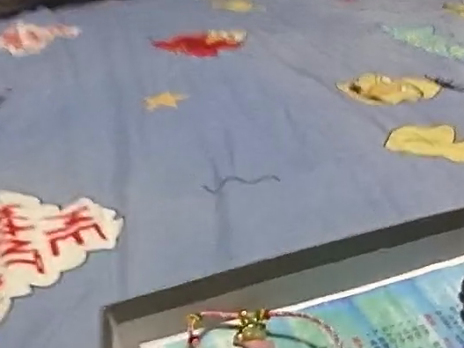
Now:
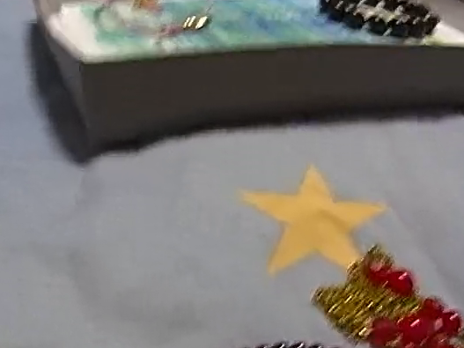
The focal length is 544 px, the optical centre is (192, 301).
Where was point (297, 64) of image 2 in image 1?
out of view
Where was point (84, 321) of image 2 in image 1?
out of view
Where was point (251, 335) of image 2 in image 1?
out of view
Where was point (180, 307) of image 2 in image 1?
out of view
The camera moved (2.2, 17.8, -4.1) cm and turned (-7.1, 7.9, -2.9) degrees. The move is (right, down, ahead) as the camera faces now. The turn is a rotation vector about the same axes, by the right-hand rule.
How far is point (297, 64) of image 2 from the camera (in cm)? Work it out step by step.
Match in image 1: out of view, so can't triangulate
Estimated depth ≈ 19.8 cm
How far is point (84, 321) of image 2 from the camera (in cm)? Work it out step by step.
Match in image 1: out of view, so can't triangulate
Estimated depth ≈ 14.9 cm
